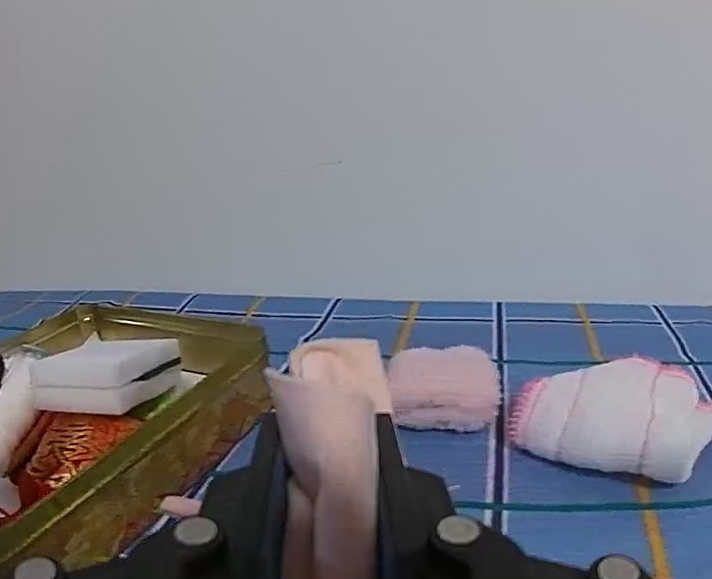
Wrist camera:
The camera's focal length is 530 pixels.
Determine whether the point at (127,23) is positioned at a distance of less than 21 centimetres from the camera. no
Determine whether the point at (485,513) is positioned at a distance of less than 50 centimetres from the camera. yes
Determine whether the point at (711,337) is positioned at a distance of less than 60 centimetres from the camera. yes
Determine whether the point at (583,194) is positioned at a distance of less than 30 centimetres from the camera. no
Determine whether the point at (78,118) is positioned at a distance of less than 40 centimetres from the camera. no
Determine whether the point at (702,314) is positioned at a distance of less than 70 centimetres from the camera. yes
